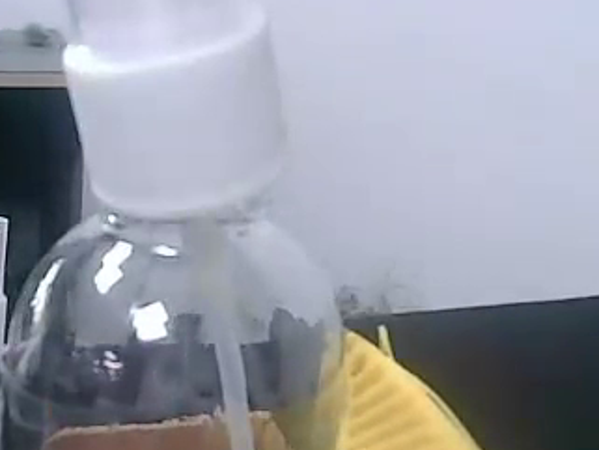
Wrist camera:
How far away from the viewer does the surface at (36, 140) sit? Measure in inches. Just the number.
63

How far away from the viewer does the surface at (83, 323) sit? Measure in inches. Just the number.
4

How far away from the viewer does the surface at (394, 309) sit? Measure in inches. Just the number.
48

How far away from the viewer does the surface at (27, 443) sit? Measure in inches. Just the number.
4

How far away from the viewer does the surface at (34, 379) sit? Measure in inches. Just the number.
4

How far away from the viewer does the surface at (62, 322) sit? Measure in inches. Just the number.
4

